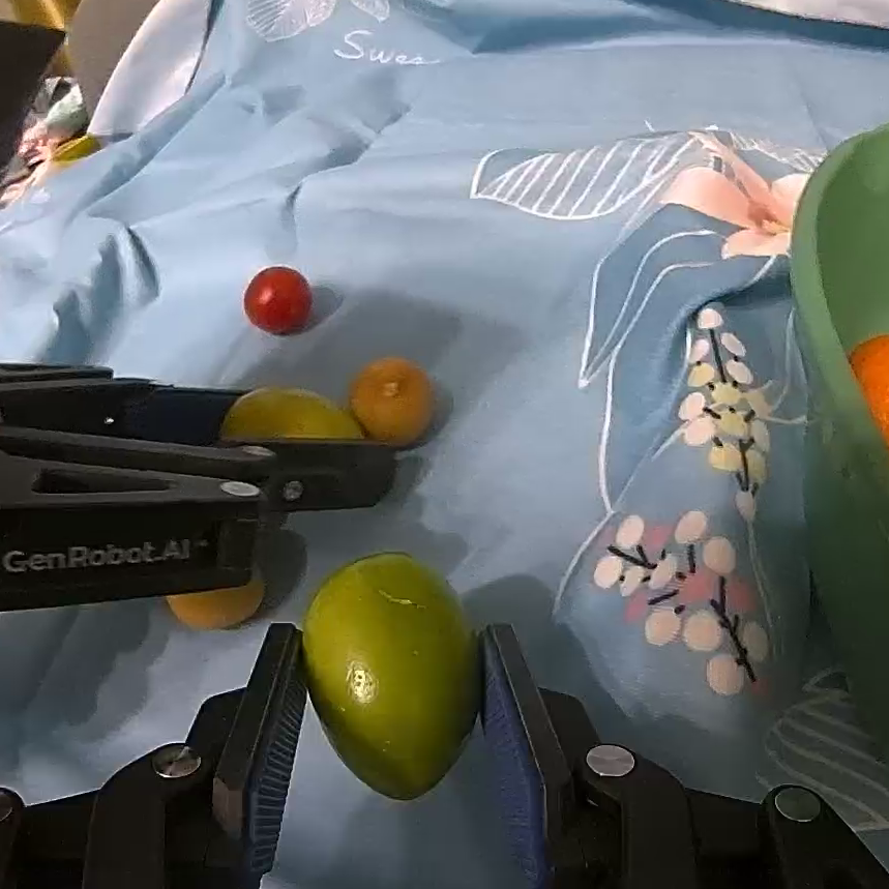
If a photographer sorted just the red tomato near (277, 298) and the green fruit near (392, 667) into near and far layers, would the red tomato near (277, 298) go in the background or the foreground?
Answer:
the background
Would the green fruit near (392, 667) have a smaller row number than the red tomato near (277, 298) in an image array where row 0 is the top?
Answer:
no
In a coordinate system for this image where y increases upward, would the red tomato near (277, 298) get a higher y value than the green fruit near (392, 667)?
Answer:
yes
